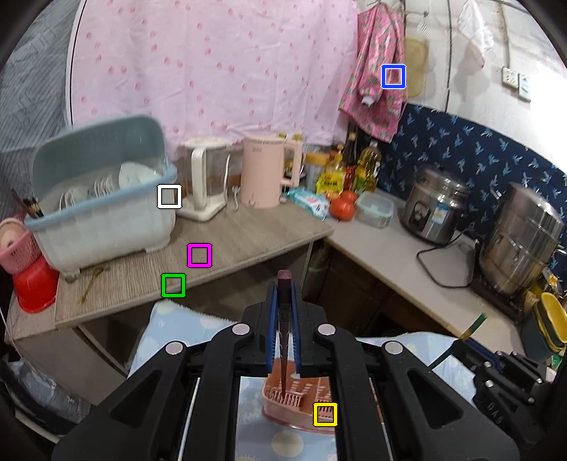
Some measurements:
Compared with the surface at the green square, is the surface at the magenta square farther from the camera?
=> Yes.
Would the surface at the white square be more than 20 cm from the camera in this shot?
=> Yes.
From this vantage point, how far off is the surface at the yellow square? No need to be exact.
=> About 17 cm.
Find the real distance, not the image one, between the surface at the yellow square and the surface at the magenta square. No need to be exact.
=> About 43 cm.
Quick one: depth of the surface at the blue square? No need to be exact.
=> About 73 cm.
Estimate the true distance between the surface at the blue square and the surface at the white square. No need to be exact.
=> About 104 cm.
